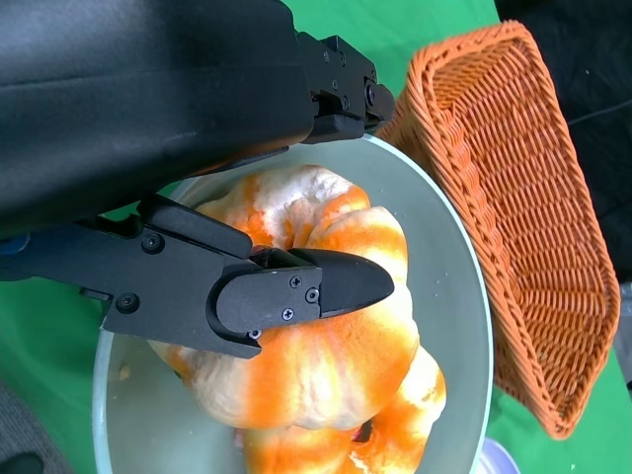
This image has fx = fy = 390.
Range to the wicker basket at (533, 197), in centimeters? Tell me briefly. The depth of the wicker basket at (533, 197) is 37.0 centimeters.
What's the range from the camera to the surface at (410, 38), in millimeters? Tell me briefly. Measured from the camera, the surface at (410, 38) is 357 millimeters away.
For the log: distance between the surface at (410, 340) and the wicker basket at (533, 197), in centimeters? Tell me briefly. As the crow flies, the surface at (410, 340) to the wicker basket at (533, 197) is 29.0 centimeters.
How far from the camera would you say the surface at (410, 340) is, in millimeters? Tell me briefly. The depth of the surface at (410, 340) is 149 millimeters.
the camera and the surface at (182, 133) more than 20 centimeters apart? nope
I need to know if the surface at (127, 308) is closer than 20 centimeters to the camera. yep
